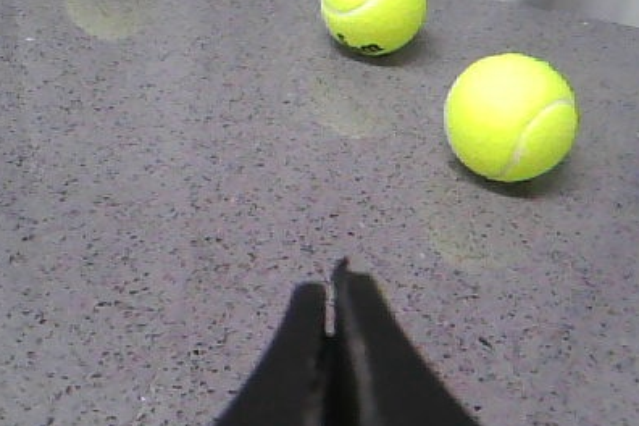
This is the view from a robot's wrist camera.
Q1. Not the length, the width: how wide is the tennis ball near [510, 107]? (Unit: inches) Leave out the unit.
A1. 2.6

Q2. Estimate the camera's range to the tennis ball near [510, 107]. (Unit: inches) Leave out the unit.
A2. 15.4

